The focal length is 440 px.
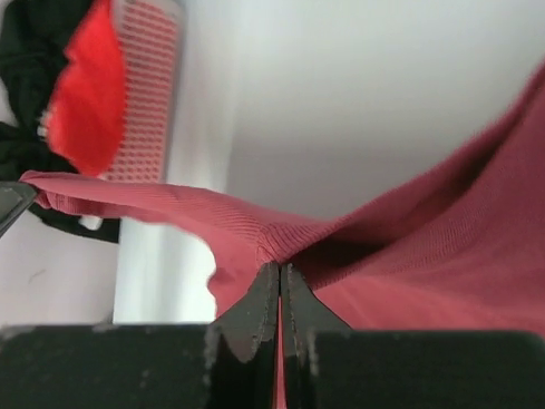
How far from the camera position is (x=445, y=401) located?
0.032 metres

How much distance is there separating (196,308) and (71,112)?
29.7 centimetres

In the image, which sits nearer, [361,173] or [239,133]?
[361,173]

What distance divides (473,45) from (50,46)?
1.813ft

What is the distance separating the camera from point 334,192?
399mm

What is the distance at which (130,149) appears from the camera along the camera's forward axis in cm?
55.4

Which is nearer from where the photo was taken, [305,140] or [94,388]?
[94,388]

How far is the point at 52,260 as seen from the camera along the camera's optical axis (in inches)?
31.72

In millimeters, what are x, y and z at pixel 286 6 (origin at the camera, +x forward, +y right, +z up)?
(455, 14, 209)

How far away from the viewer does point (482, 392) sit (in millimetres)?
32

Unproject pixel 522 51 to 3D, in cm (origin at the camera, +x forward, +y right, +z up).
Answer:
(28.1, 16.5, 10.1)

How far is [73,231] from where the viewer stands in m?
0.769

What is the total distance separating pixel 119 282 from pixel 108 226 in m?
0.107

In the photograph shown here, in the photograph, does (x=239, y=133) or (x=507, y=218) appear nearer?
(x=507, y=218)

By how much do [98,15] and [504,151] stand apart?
0.455 m

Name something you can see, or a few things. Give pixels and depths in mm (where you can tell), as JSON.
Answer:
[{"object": "bright orange-red garment", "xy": [84, 85], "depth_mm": 505}, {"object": "cloth", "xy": [457, 241]}, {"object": "white basket there", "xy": [145, 74], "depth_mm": 542}]

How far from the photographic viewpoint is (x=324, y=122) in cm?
41.1

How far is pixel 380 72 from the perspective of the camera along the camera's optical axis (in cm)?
36.5
